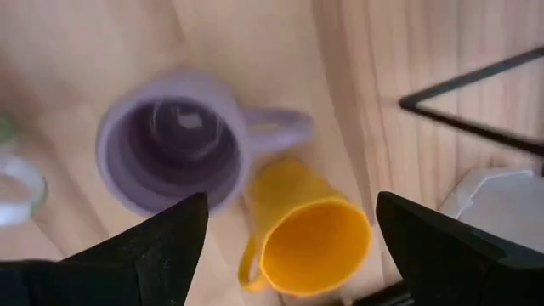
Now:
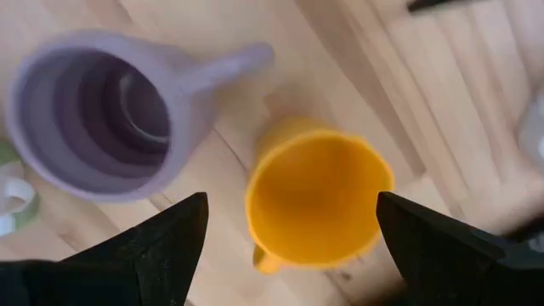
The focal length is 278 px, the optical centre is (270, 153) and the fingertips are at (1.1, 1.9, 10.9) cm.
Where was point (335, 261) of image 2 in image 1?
[314, 291]
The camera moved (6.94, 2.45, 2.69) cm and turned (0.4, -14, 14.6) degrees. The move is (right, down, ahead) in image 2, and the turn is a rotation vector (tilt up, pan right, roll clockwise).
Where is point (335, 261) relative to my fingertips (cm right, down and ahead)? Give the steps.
Match in image 1: (314, 291)
Lens distortion: small
Corrected for the turn = (314, 291) rotated by (-0.4, 14, -14.6) degrees = (426, 280)
Shift in x = 426 - 335 = 91 px
Pixels from centre = 426 - 270 = 156 px
Depth = (focal length * move right - pixels from centre * move ahead) / shift = (278 * 6.94 - 156 * 2.69) / 91 = (1929.32 - 419.64) / 91 = 1509.68 / 91 = 16.6 cm
Right of the camera = (x - centre x) * depth / focal length = (335 - 270) * 16.6 / 278 = 3.9 cm
Down from the camera = (y - centre y) * depth / focal length = (261 - 153) * 16.6 / 278 = 6.4 cm
Offset = (right, down, depth) - fingertips = (3.9, 6.4, 16.6) - (1.1, 1.9, 10.9) = (2.8, 4.5, 5.7) cm
Between the fingers? no
